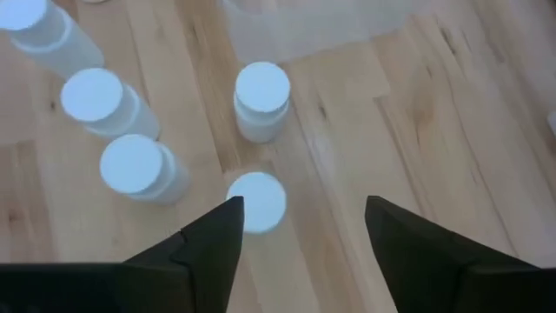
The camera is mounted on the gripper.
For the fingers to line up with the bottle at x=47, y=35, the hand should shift 165 millimeters left.
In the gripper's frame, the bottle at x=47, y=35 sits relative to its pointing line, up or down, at 68 millimeters up.
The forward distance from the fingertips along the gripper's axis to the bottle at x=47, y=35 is 109 millimeters.
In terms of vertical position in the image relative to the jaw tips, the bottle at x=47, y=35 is further up.
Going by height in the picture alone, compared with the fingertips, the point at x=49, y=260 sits lower.
